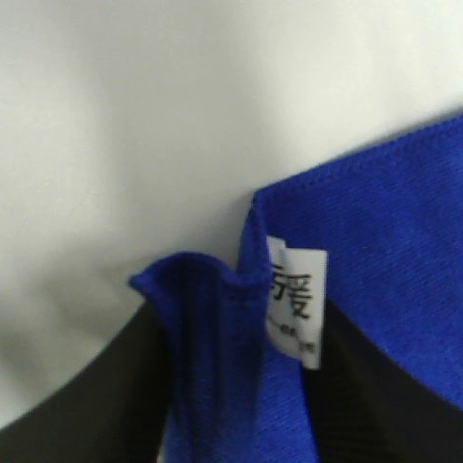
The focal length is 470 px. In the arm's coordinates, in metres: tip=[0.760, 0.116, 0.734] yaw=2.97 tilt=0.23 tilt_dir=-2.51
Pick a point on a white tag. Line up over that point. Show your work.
White tag: at (297, 303)
Going straight down, the gripper lands at: (233, 335)
Error right in the picture ≈ 0.009 m
Error up in the picture ≈ 0.016 m
Picture right, in the arm's axes = (cos(yaw), sin(yaw)) = (cos(2.97), sin(2.97)) = (-0.985, 0.171)
Picture up, in the arm's axes = (-sin(yaw), cos(yaw)) = (-0.171, -0.985)
Move = error right × picture right + error up × picture up = 0.009 × (-0.985, 0.171) + 0.016 × (-0.171, -0.985) = (-0.012, -0.014) m
Goal = tip + move = (0.760, 0.116) + (-0.012, -0.014) = (0.748, 0.102) m
Length of the move = √((-0.012)² + (-0.014)²) = 0.018 m
Lined up to begin with (within 0.02 m)? 0.018 < 0.02, so yes
